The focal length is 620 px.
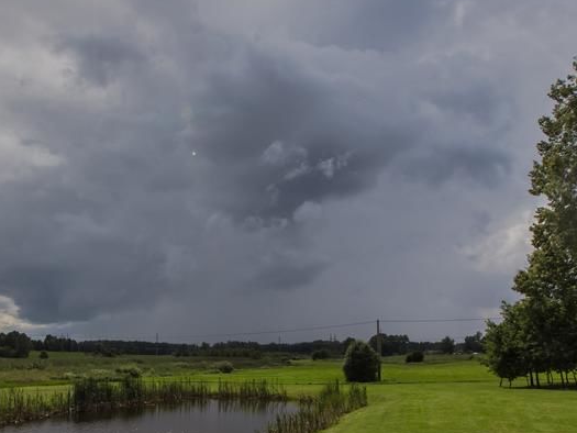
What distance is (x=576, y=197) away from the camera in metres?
43.3

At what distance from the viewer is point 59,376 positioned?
66647 mm

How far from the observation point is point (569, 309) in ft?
145

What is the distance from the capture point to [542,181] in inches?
1885

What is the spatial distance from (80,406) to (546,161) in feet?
126

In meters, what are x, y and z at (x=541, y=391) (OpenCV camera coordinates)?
(14.91, 10.70, 38.05)

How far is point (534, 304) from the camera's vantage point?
45.8 metres

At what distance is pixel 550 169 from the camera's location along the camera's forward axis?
46.9 meters

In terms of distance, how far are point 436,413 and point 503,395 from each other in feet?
32.0

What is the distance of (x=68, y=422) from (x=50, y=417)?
2997 mm

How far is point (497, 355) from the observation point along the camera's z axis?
4835cm

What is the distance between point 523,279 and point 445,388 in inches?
376

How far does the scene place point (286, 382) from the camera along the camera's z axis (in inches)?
2443

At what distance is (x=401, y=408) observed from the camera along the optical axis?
101 feet

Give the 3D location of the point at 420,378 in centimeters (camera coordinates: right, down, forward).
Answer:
(1280, 1638, 6198)

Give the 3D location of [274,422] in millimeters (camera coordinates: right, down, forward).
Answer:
(-939, 12208, 35496)
